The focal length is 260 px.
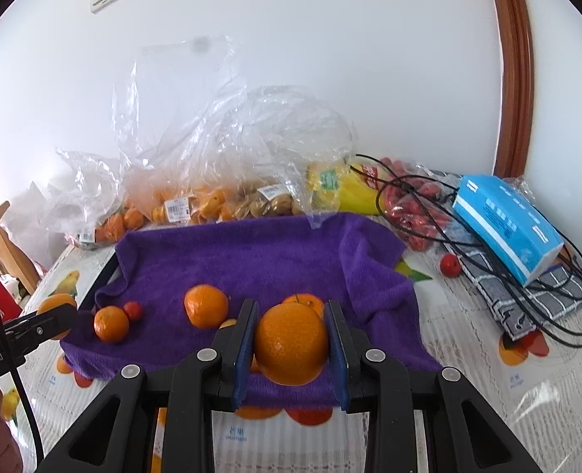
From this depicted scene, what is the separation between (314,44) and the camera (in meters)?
0.340

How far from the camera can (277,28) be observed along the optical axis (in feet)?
1.060

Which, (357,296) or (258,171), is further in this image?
(258,171)

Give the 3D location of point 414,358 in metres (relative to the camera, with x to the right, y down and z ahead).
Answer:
(0.089, 0.088, 0.154)

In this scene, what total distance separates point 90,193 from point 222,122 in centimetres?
22.9

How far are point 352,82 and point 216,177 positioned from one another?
0.284m

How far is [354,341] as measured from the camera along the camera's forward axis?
0.282 ft

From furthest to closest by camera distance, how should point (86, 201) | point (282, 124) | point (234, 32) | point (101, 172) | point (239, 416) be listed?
point (234, 32) > point (86, 201) > point (101, 172) > point (282, 124) > point (239, 416)

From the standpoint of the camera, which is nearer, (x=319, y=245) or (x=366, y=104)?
(x=319, y=245)

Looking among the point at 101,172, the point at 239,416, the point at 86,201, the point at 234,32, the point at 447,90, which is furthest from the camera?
the point at 447,90

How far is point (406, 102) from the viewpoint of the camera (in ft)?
1.276

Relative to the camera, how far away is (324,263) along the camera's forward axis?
0.293 m

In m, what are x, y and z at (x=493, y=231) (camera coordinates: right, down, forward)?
(0.249, -0.007, 0.242)

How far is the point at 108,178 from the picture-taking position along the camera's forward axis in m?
0.280

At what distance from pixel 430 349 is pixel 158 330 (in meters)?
0.270

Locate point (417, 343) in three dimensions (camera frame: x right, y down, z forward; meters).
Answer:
(0.107, 0.090, 0.183)

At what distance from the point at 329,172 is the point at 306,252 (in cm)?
11.4

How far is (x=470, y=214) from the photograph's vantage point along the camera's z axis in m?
0.277

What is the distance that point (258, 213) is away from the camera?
36.7cm

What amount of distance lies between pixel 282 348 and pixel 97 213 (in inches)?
13.55

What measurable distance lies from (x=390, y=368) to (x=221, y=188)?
360 millimetres

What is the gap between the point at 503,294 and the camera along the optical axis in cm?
19.6

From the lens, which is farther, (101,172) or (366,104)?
(366,104)
